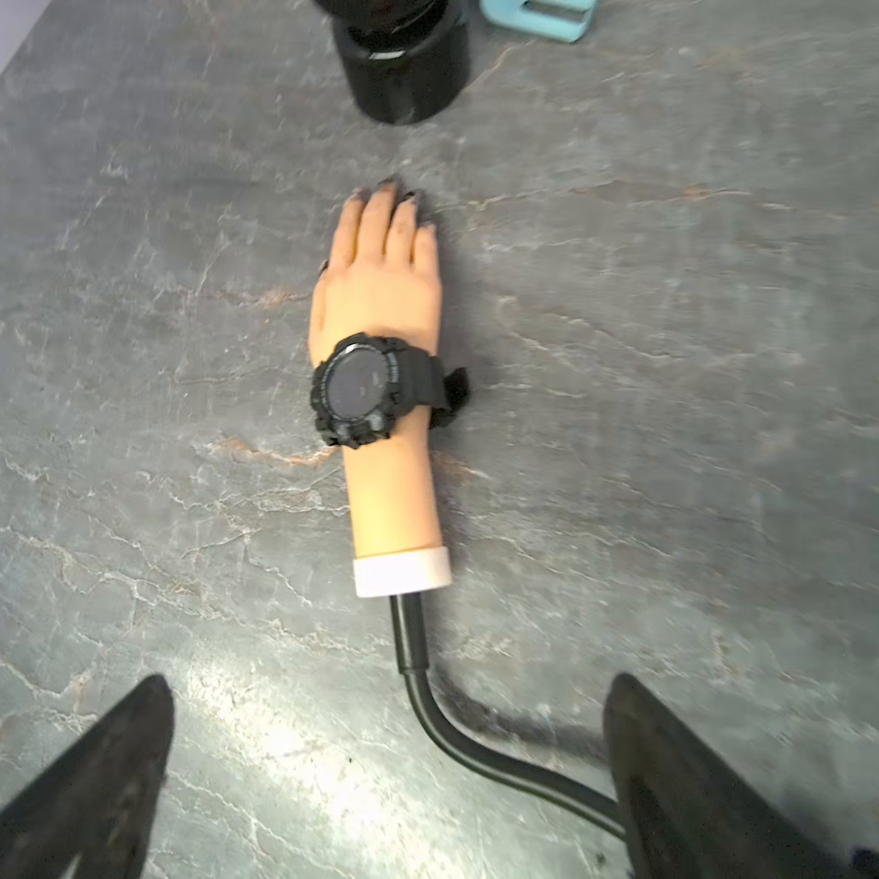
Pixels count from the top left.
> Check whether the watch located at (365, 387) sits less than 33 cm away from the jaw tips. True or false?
True
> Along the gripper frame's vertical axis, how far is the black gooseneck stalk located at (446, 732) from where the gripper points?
Down: 13.4 cm
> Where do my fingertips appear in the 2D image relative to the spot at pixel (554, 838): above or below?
Above
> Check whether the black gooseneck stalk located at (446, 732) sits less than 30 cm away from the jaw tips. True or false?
True
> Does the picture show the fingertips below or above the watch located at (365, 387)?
Below
